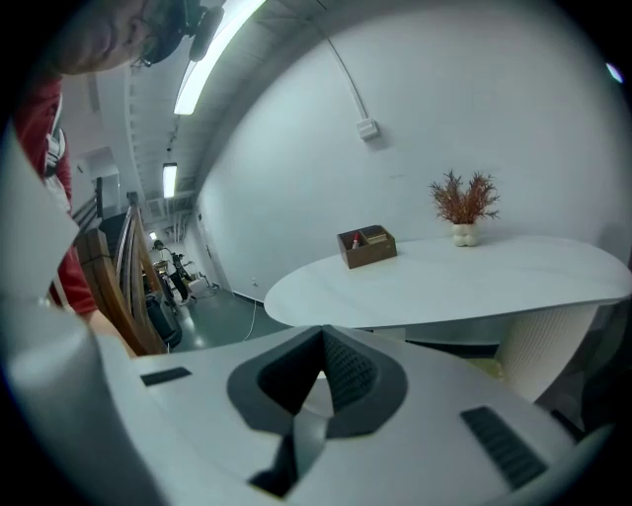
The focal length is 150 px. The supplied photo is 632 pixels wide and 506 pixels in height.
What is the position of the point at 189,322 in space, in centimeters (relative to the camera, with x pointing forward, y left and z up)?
(199.8, 234.0, -130.8)

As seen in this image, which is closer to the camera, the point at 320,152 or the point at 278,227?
the point at 320,152

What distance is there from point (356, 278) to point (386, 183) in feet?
1.702

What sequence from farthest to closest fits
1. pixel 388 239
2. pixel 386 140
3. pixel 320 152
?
pixel 320 152 > pixel 386 140 > pixel 388 239

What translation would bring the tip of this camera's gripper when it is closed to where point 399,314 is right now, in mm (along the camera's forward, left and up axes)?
(143, -159, -70)

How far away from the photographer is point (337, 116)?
68.1cm

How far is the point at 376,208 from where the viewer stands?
29.15 inches

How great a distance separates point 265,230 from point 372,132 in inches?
46.93

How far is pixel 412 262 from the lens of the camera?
0.455 m

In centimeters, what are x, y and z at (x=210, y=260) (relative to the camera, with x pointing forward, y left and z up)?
(325.0, 273.5, -26.6)

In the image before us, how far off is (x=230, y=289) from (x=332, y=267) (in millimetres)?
3001

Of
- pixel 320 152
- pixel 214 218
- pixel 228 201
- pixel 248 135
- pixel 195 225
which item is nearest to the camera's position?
pixel 320 152

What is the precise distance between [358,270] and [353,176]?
1.760 feet

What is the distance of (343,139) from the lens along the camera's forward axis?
71.6 cm

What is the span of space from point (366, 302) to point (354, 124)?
86.8 cm

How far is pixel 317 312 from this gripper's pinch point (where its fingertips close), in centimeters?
24.8

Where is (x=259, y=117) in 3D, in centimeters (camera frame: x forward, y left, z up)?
(101.7, 54.3, 119.4)

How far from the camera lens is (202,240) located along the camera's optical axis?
325.5 cm

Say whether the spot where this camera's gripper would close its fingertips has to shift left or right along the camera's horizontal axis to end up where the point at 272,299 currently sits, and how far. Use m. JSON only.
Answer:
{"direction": "left", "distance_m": 0.150}

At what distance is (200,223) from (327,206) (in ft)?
11.763

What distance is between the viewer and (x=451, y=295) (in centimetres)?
23.9

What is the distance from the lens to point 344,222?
0.881m

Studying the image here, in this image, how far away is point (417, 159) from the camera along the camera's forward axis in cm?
55.0

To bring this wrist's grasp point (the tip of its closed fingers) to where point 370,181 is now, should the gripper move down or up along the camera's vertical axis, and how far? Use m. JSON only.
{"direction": "up", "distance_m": 0.410}

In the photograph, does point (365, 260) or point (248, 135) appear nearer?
point (365, 260)

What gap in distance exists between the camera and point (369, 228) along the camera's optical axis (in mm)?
654

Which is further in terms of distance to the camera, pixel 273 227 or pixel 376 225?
pixel 273 227
